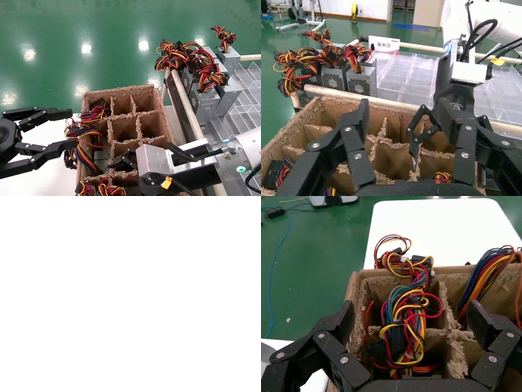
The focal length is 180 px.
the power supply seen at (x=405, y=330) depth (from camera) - 16 centimeters
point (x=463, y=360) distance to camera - 17 centimeters
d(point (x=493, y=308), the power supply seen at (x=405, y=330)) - 18 centimeters
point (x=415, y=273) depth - 20 centimeters
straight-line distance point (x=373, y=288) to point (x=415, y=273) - 7 centimeters
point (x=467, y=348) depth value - 19 centimeters
